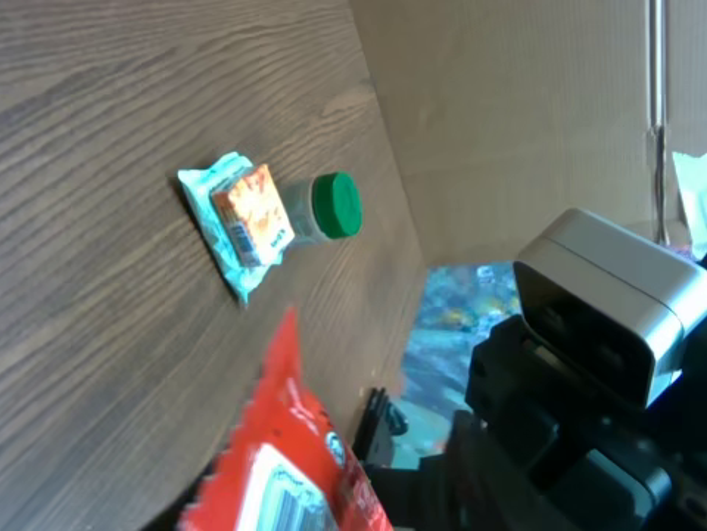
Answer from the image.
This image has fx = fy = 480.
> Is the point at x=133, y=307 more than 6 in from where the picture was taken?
yes
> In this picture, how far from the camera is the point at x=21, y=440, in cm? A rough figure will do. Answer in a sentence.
Relative to the camera, the point at x=21, y=440 sits at a depth of 26 cm.
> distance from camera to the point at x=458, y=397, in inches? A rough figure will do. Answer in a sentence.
The estimated depth of the point at x=458, y=397 from the camera is 44 in.
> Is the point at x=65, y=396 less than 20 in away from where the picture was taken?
yes
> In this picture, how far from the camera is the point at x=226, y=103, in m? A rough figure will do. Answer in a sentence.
From the viewpoint of this photo, the point at x=226, y=103 is 0.46 m away.
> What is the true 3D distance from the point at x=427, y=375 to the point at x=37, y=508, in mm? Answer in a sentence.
The segment joining the point at x=427, y=375 and the point at x=37, y=508 has a length of 942 mm.
